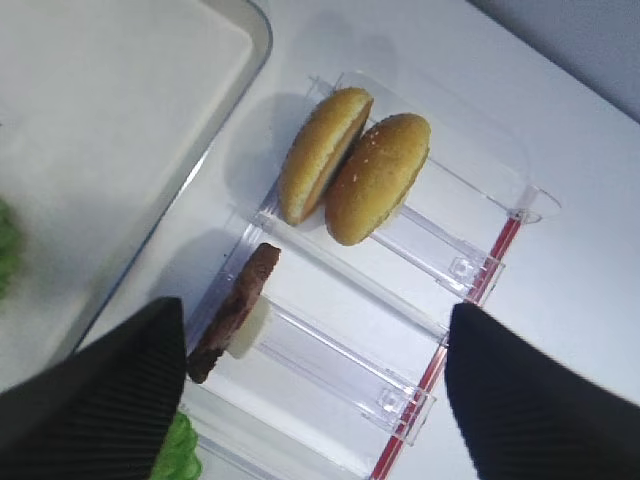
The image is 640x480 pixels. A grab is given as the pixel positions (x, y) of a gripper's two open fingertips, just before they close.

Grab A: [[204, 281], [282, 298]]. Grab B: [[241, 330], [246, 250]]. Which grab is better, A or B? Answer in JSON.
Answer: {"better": "A", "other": "too_narrow"}

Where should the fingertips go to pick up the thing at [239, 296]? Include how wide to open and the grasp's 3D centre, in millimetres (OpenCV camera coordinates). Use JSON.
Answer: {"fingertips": [[204, 291], [260, 323]], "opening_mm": 38, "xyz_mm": [-52, 48, 285]}

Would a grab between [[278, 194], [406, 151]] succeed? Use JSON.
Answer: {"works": false, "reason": "finger_hits_object"}

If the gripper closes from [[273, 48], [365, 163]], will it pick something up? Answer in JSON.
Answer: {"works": false, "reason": "finger_hits_object"}

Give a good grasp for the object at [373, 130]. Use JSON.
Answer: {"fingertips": [[280, 136], [410, 202]]}

